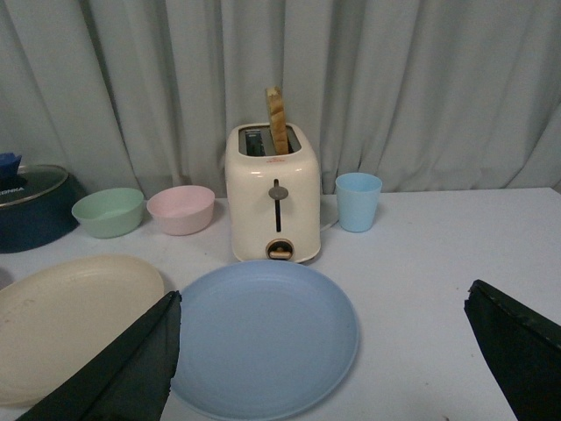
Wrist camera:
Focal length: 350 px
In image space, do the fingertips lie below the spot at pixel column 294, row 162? yes
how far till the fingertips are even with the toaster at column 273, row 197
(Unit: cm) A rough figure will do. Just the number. 31
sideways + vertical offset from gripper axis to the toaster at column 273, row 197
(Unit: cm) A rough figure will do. left 2, down 13
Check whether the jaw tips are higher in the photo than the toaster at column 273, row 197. no
